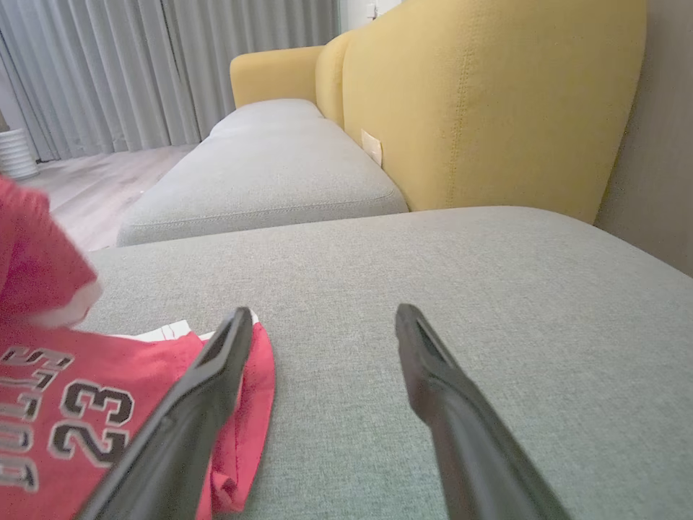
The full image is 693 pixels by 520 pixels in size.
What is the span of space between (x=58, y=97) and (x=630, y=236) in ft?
14.330

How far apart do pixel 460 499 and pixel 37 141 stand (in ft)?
15.232

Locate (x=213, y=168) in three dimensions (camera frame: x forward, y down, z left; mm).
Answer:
(796, -206, 301)

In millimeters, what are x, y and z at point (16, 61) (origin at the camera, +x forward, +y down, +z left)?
(3008, -1819, 2979)

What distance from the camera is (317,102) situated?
8.092 feet

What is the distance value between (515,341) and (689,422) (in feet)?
0.310

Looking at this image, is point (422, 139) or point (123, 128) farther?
point (123, 128)

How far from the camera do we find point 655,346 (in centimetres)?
24.1

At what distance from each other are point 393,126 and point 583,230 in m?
0.500

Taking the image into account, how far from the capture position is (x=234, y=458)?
0.165 meters

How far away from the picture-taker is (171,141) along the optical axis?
11.650ft

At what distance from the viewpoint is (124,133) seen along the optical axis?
11.215 feet

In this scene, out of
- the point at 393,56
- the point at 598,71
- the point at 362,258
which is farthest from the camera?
the point at 393,56

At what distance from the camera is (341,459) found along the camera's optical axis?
6.75 inches

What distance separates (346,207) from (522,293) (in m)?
0.411

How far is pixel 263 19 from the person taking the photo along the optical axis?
3282 mm

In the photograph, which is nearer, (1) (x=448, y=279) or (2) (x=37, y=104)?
(1) (x=448, y=279)

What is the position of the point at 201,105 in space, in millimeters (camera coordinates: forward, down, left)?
(3473, -1511, 1415)

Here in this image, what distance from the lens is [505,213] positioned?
1.582ft

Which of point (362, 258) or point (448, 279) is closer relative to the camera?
point (448, 279)

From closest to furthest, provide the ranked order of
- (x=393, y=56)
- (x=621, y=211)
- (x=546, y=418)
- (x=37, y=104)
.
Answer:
(x=546, y=418) < (x=621, y=211) < (x=393, y=56) < (x=37, y=104)

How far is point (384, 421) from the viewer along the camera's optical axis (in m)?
0.190

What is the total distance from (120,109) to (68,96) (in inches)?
18.59
